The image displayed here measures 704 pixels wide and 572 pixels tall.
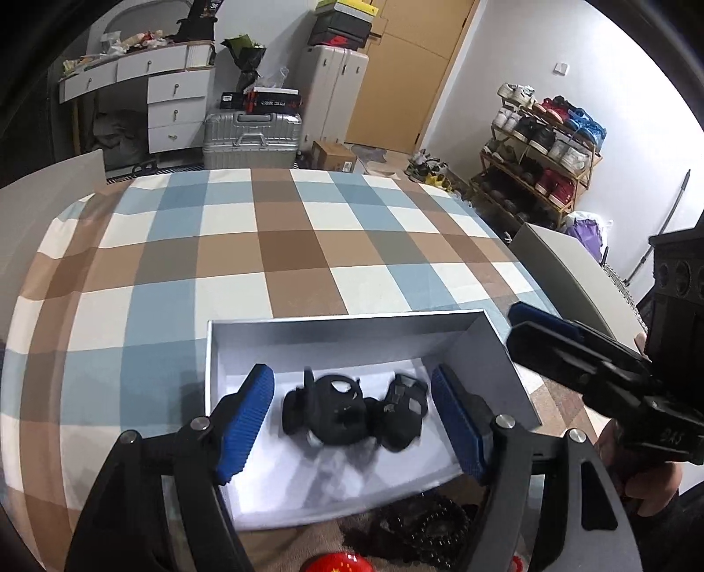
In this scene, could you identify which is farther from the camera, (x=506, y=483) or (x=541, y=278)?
(x=541, y=278)

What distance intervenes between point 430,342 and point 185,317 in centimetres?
19.1

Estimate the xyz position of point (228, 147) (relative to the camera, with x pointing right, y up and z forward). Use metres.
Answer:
(-0.574, 0.711, 1.012)

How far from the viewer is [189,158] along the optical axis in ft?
3.864

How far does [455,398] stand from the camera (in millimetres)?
85

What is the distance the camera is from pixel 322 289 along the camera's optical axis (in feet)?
0.795

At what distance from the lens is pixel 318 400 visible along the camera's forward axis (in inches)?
5.68

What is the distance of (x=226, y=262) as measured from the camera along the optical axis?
0.232 meters

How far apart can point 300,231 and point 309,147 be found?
1349 mm

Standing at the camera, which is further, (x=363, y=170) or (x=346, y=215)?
(x=363, y=170)

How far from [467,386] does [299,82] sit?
5.769 feet

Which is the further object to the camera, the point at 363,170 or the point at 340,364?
the point at 363,170

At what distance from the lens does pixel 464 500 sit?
144 millimetres

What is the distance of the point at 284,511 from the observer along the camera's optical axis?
11.5 cm

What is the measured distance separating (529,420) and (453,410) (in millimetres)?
102

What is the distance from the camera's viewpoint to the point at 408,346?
0.193m

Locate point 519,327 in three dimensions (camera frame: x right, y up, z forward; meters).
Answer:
(0.070, -0.011, 0.098)

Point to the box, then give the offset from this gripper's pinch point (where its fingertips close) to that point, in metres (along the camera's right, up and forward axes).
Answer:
[492,347], offset (0.100, 0.002, 0.043)
